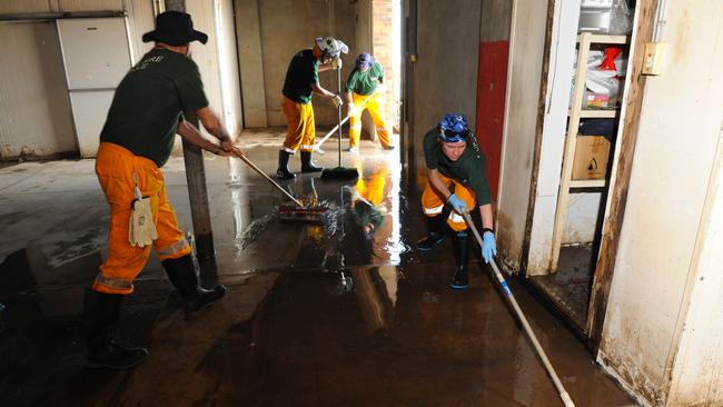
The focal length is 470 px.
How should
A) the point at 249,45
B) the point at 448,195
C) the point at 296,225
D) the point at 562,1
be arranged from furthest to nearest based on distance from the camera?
the point at 249,45, the point at 296,225, the point at 448,195, the point at 562,1

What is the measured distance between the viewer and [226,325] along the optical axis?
2.85 m

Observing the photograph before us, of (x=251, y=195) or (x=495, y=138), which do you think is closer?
(x=495, y=138)

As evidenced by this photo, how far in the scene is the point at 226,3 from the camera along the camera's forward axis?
966 cm

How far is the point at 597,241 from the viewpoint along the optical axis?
3805 mm

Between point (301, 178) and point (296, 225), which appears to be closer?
point (296, 225)

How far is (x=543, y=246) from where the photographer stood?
125 inches

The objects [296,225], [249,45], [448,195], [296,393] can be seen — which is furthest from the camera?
[249,45]

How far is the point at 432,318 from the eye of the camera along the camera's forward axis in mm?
2869

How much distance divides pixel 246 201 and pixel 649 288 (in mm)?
4199

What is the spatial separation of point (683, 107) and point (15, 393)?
328cm

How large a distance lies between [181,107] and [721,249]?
2593 millimetres

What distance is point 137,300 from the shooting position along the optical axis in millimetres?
3193

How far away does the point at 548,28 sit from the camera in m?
2.76

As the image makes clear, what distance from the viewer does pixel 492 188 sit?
3705 millimetres

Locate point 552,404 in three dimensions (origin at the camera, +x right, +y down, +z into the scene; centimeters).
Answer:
(88, 93, 216)

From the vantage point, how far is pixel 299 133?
6.20 metres

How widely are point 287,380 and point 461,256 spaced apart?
4.81ft

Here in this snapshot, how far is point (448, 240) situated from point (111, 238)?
261 centimetres

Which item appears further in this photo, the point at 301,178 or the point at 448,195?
the point at 301,178

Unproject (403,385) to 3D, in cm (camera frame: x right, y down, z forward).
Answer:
(20, 89, 229)

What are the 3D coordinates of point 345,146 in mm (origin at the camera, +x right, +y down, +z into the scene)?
(-293, -1042, 8523)

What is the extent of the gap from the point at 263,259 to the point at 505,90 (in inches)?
88.3
